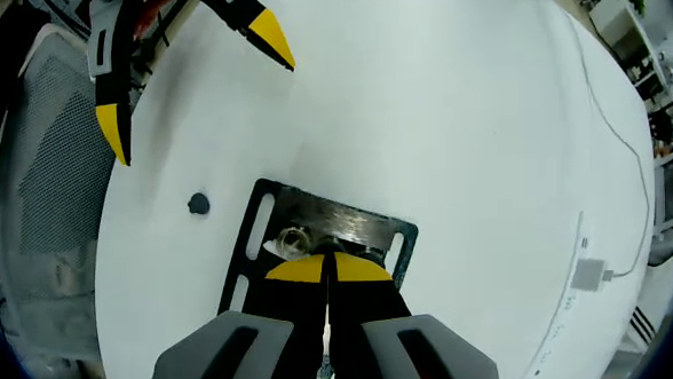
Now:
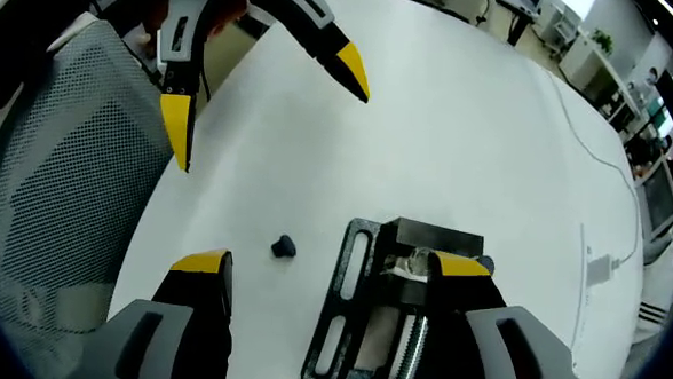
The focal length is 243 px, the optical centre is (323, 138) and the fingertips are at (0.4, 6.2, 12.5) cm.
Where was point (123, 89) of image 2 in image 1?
[81, 80]
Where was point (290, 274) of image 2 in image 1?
[203, 228]
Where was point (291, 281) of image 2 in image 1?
[203, 234]
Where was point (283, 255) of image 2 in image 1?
[195, 213]
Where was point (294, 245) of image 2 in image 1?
[208, 202]
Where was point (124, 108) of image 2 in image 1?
[85, 94]
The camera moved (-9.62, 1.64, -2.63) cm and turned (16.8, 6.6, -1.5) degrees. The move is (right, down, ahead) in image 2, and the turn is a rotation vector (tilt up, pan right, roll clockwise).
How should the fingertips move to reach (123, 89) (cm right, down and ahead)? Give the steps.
In image 1: (81, 80)
Lens distortion: too large to triangulate
Depth ≈ 16.5 cm
Right of the camera ≈ -18.6 cm
Down from the camera ≈ -4.6 cm
Offset = (right, down, depth) - fingertips = (-18.6, -4.6, 16.5) - (0.4, 6.2, 12.5) = (-19.0, -10.8, 4.0) cm
Is that point where the fingertips would close? no
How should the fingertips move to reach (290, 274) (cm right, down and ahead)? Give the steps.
In image 1: (203, 228)
Lens distortion: too large to triangulate
Depth ≈ 16.4 cm
Right of the camera ≈ -2.6 cm
Down from the camera ≈ 10.3 cm
Offset = (right, down, depth) - fingertips = (-2.6, 10.3, 16.4) - (0.4, 6.2, 12.5) = (-3.0, 4.1, 3.9) cm
Is that point where the fingertips would close? no
